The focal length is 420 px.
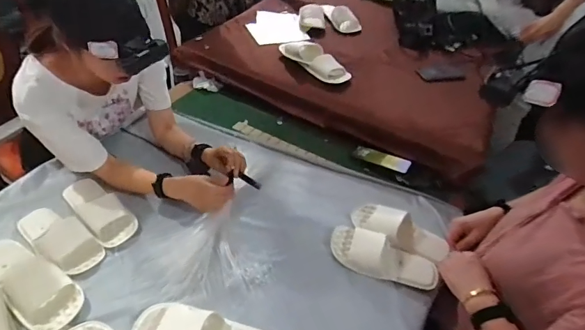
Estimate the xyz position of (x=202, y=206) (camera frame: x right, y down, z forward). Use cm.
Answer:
(-20.0, 9.0, 92.1)

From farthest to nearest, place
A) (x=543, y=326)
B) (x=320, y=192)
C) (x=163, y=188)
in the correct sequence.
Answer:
(x=320, y=192), (x=163, y=188), (x=543, y=326)

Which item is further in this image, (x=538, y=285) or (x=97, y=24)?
(x=97, y=24)

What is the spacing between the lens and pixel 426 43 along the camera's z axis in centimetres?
137.1

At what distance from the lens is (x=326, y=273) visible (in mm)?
892

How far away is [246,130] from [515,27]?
2.965 feet

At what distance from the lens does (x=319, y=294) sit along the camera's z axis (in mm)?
870

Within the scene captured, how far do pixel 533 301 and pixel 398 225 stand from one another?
29.5cm

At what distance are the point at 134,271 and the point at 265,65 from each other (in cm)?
68.7

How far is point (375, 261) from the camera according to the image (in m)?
0.880

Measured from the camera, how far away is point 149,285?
32.78 inches

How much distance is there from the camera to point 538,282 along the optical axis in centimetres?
69.9

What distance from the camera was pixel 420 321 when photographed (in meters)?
0.840

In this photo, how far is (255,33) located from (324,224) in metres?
0.778

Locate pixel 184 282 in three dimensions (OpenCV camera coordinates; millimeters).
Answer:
(-215, 234, 836)

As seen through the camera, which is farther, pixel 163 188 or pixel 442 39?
pixel 442 39

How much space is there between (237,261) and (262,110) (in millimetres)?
528

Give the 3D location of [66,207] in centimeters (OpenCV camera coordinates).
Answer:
(-50.9, 9.5, 92.3)

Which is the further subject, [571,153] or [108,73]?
[108,73]

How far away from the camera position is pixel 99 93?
0.973m

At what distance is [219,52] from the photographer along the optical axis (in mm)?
1298

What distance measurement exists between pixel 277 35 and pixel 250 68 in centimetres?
23.4

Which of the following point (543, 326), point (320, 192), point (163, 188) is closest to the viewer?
point (543, 326)
